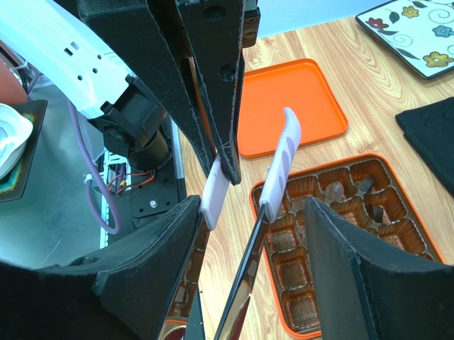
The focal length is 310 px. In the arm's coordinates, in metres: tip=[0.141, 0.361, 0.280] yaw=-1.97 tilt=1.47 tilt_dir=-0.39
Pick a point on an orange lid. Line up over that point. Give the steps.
Orange lid: at (289, 84)
Spot straight below the gripper: (271, 292)
Offset right in the picture ~ 0.040 m
Offset up in the picture ~ 0.365 m
Picture right, in the arm's axes = (cos(yaw), sin(yaw)) = (cos(-1.97), sin(-1.97)) = (-0.389, -0.921)
Picture up, in the arm's axes = (-sin(yaw), cos(yaw)) = (0.921, -0.389)
Move = offset right * picture right + offset up * picture up = 0.040 * (-0.389, -0.921) + 0.365 * (0.921, -0.389) = (0.321, -0.179) m
New position = tip + move = (0.141, 0.361) + (0.321, -0.179) = (0.462, 0.182) m
Length of the move = sqrt(0.321**2 + (-0.179)**2) = 0.368 m
Lined up before the move (within 0.02 m)? 0.368 >= 0.02, so no
